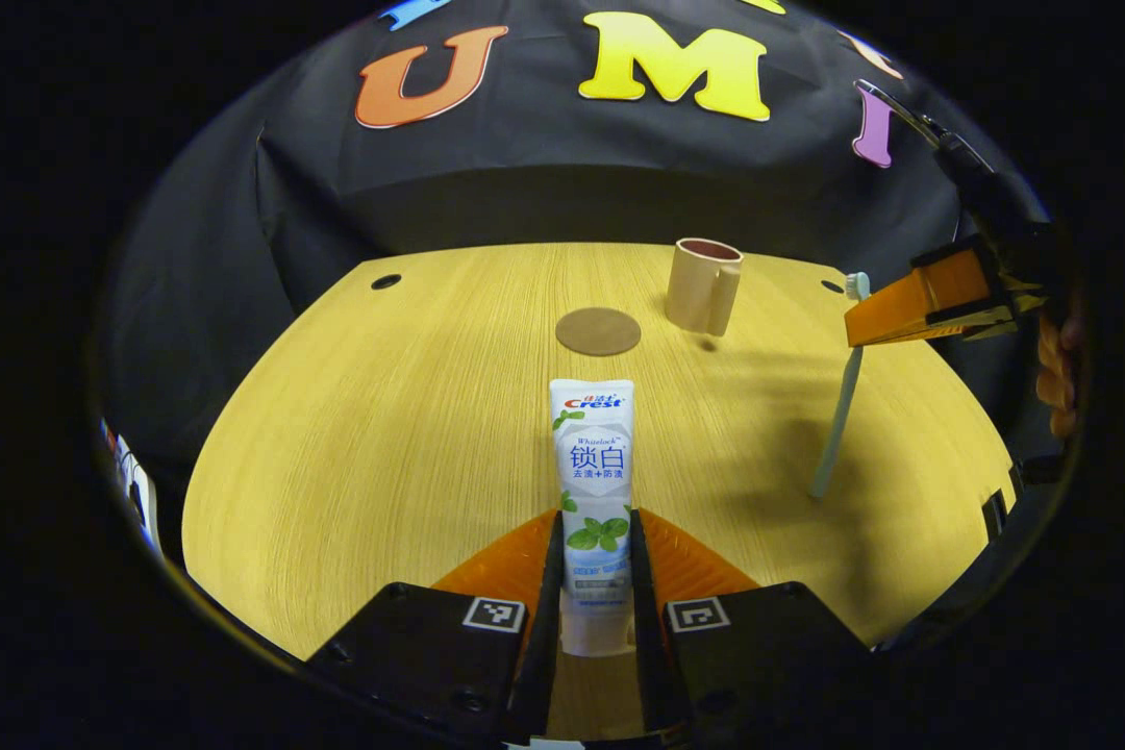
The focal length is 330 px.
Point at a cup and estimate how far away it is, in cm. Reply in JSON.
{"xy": [705, 261], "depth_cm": 27.7}
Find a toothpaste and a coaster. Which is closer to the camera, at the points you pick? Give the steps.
Toothpaste: at (590, 404), depth: about 14.3 cm
Coaster: at (599, 331), depth: about 31.8 cm
Depths: 14.3 < 31.8
Closer to the camera: toothpaste
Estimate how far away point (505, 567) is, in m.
0.091
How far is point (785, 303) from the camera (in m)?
0.406
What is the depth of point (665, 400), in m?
0.257
